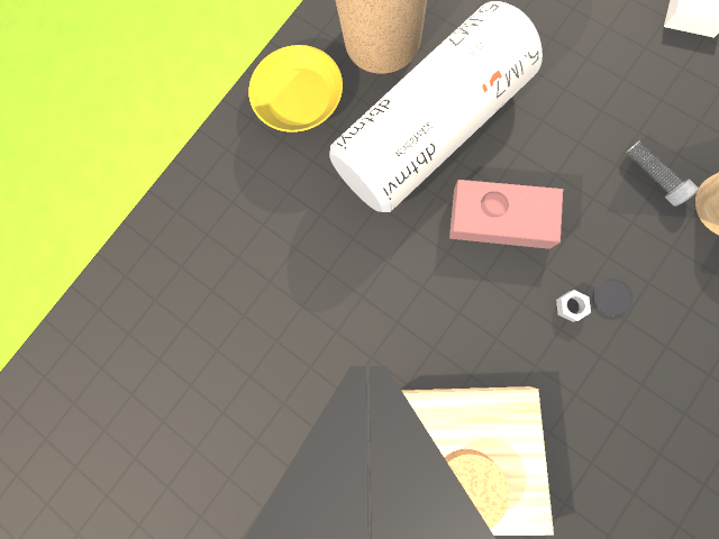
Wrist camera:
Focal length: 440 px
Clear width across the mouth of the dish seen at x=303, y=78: 61 mm
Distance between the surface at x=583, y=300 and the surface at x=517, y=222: 60 mm
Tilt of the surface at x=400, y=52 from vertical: 2°
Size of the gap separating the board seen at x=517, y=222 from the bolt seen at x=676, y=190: 52 mm
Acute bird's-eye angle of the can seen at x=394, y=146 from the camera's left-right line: 44°
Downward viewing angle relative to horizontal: 79°
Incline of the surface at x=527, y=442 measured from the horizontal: 0°
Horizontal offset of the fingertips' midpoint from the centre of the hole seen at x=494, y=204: 119 mm
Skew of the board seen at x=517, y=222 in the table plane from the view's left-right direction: 7°
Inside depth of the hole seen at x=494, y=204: 3 mm
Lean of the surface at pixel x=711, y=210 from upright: 0°
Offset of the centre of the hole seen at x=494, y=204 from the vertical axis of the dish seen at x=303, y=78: 151 mm
